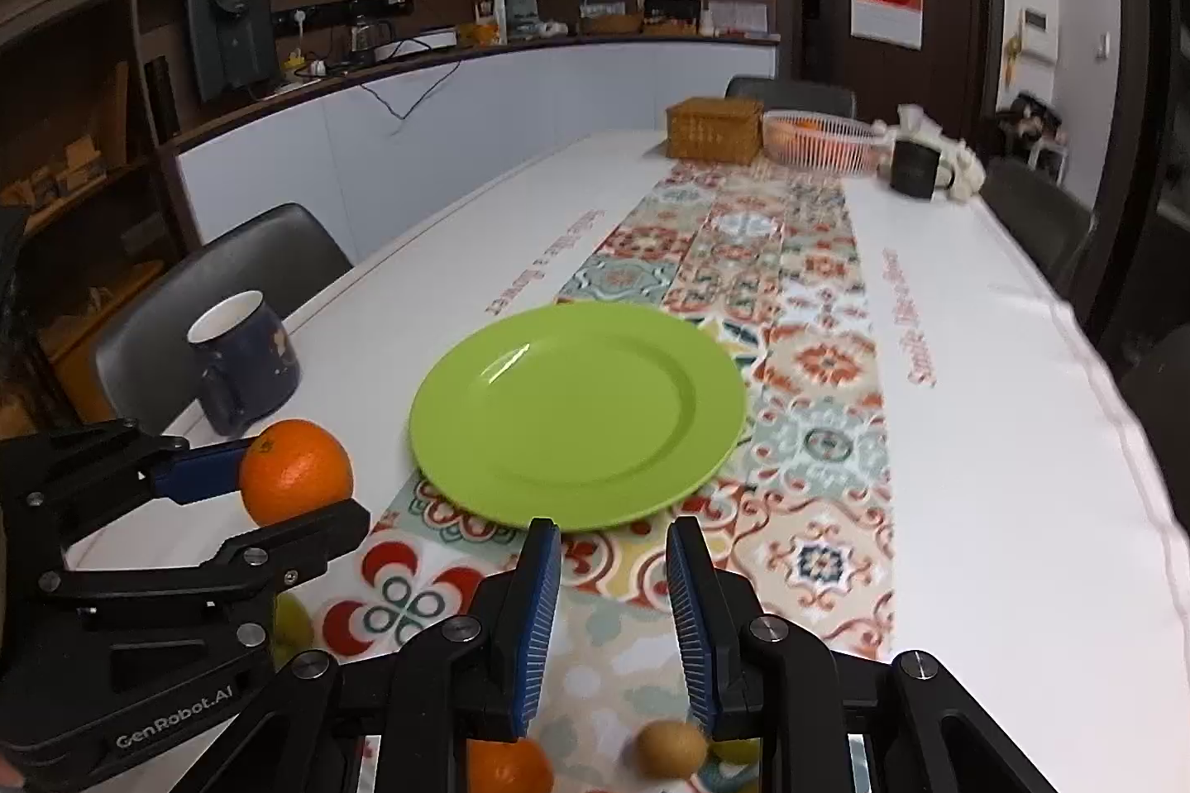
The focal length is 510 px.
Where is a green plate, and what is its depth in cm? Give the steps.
Position in the image: (585, 413)
Endpoints: (410, 439), (744, 393)
Size in pixels = sqrt((744 - 410)^2 + (439 - 393)^2) = 337 px
Physical size: about 21.4 cm
Distance from the camera = focal length * physical size / size in pixels = 510 * 21.4 / 337 = 32.4 cm
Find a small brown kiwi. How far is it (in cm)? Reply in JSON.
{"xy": [671, 750], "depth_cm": 15.9}
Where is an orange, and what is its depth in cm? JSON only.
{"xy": [295, 470], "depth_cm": 13.3}
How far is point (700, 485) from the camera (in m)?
0.29
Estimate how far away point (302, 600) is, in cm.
23.3
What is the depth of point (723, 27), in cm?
165.9
